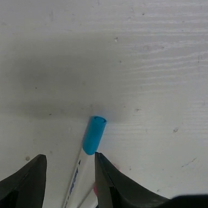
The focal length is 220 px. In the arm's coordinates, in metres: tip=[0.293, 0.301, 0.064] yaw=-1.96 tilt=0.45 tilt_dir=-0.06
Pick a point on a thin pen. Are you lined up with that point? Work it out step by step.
Thin pen: pixel (85, 153)
Spot straight below the gripper: (78, 134)
Error right in the image ≈ 0.007 m
Error up in the image ≈ -0.019 m
Image right, in the arm's axes = (cos(yaw), sin(yaw)) = (cos(-1.96), sin(-1.96)) = (-0.379, -0.925)
Image up, in the arm's axes = (-sin(yaw), cos(yaw)) = (0.925, -0.379)
Move = error right × image right + error up × image up = 0.007 × (-0.379, -0.925) + (-0.019) × (0.925, -0.379) = (-0.020, 0.001) m
New position = tip + move = (0.293, 0.301) + (-0.020, 0.001) = (0.273, 0.302) m
Length of the move = √((-0.020)² + 0.001²) = 0.02002 m
Lined up (within 0.02 m)? 0.02002 ≥ 0.02, so no
